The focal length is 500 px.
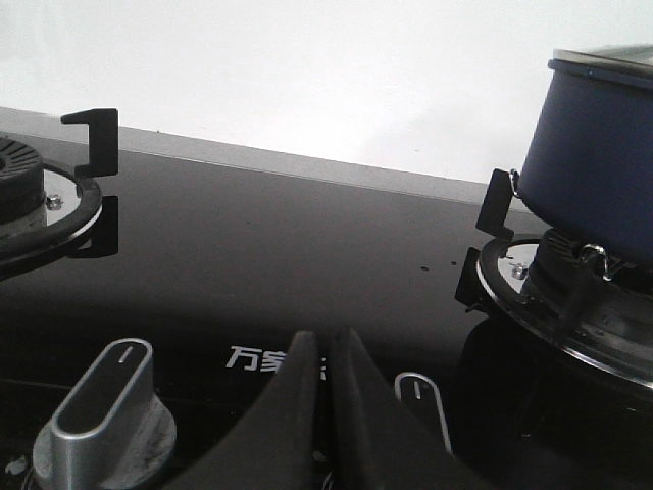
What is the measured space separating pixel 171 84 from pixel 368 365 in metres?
0.506

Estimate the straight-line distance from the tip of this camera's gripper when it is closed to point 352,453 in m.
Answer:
0.041

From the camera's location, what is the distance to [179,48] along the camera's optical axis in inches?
20.57

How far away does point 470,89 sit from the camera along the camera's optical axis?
538 millimetres

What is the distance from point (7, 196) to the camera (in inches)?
11.57

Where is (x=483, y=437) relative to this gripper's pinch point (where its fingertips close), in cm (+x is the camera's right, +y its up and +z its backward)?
(6.7, -5.7, -9.9)

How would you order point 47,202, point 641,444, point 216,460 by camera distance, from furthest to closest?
point 47,202 > point 641,444 > point 216,460

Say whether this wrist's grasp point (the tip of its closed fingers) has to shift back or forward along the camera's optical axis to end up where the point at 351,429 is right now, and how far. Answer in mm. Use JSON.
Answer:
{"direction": "back", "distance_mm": 38}

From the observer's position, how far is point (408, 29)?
0.515 metres

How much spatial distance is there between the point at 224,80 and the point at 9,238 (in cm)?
30.6

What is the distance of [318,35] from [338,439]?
1.593 ft

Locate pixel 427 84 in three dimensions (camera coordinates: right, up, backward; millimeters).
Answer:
(106, 149, -536)

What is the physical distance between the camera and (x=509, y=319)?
30.6 centimetres

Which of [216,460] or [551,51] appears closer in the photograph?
[216,460]

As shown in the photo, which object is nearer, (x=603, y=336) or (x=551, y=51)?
(x=603, y=336)

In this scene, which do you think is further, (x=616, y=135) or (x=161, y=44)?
(x=161, y=44)

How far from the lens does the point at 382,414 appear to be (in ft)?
0.261

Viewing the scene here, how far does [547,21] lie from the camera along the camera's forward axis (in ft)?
1.682

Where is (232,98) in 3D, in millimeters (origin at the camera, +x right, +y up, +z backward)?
(-102, 136, -544)

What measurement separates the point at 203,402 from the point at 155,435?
4.4 cm

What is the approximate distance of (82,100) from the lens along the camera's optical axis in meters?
0.544

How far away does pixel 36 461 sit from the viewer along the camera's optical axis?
14.3cm

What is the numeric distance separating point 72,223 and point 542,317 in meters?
0.288

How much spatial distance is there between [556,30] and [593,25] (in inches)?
1.45

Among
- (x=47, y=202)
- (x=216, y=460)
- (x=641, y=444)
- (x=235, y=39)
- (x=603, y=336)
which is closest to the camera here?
(x=216, y=460)

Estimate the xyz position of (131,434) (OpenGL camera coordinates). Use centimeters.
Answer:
(-5.8, -6.2, -15.0)

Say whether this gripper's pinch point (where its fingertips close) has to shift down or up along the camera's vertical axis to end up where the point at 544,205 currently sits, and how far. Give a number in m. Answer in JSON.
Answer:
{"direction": "up", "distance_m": 0.044}
